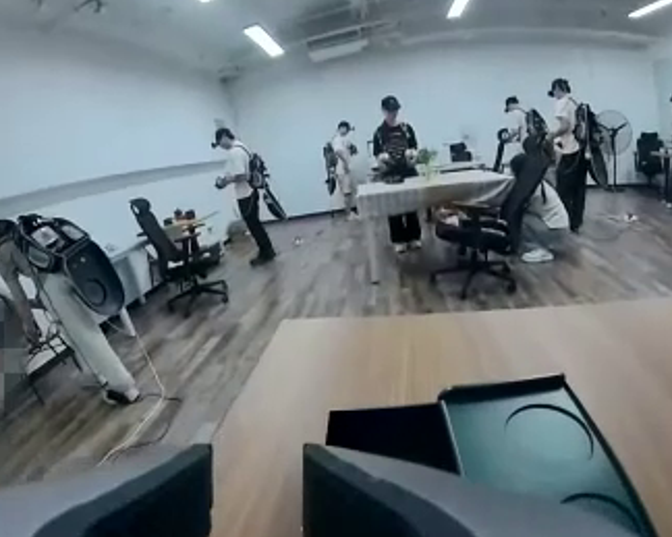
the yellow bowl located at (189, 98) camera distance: not found
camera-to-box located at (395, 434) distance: 0.3 meters
